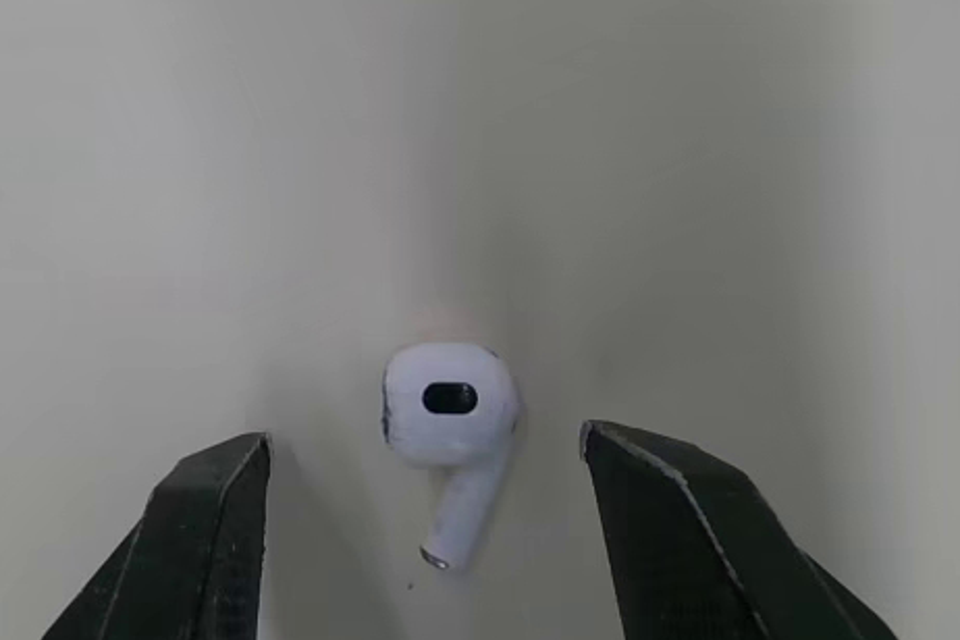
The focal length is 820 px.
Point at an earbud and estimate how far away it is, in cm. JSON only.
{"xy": [451, 400], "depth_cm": 9.8}
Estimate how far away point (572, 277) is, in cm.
10.0
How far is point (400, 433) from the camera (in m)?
0.099
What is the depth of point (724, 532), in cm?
6.9
